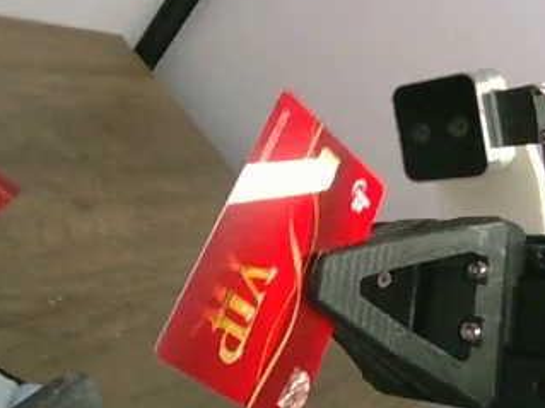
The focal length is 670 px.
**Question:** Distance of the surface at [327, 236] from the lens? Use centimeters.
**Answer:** Roughly 20.3 cm

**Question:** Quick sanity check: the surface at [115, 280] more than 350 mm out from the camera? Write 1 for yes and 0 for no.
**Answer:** 1

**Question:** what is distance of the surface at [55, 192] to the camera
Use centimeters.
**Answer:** Roughly 62.4 cm

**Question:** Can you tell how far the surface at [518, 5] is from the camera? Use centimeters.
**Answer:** Roughly 69.6 cm

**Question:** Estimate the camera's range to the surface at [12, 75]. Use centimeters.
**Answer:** Roughly 72.3 cm

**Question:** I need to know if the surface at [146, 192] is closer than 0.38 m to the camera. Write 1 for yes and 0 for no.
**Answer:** 0

